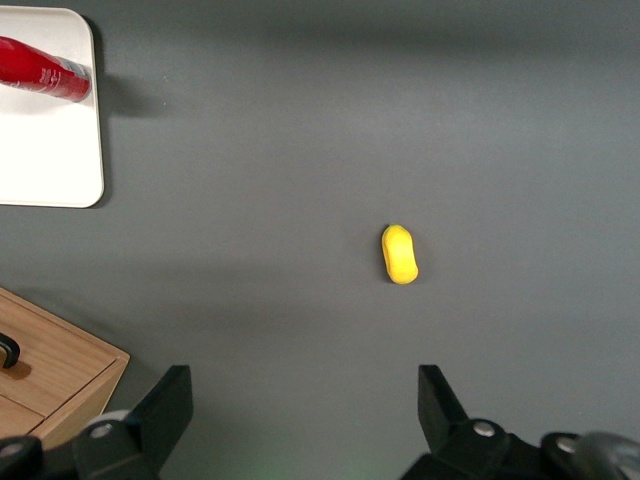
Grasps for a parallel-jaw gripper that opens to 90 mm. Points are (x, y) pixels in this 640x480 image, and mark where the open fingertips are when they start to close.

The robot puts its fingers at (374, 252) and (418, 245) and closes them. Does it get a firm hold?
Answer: Yes

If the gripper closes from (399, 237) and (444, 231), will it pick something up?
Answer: No

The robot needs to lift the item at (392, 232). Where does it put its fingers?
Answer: [[377, 257], [417, 247]]

